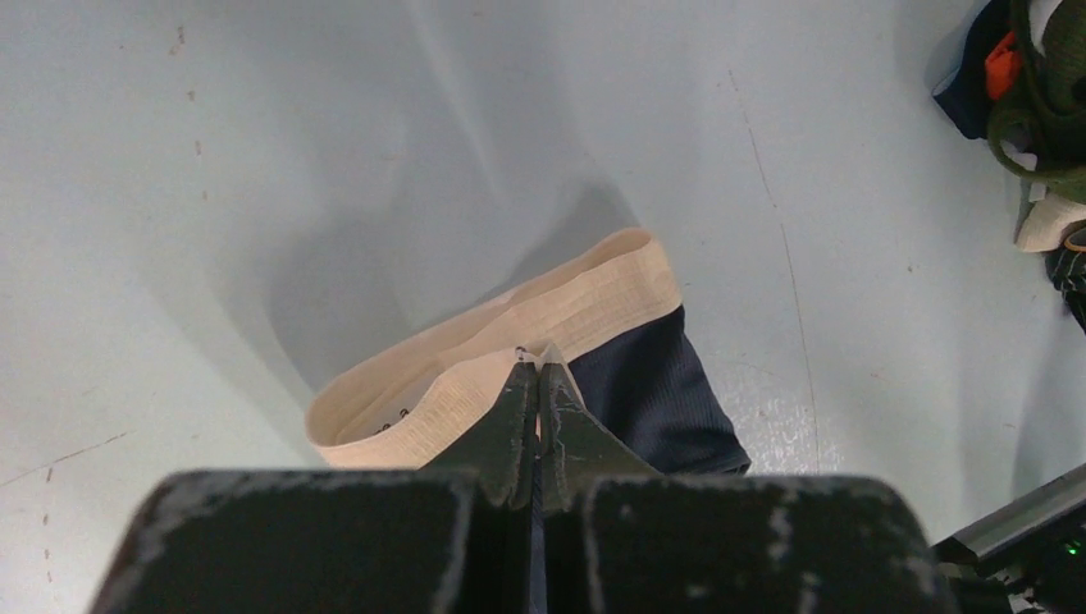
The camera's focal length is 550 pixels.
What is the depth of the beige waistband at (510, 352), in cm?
21.3
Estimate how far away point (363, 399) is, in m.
0.21
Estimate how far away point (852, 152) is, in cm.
24.3
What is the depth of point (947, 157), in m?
0.26
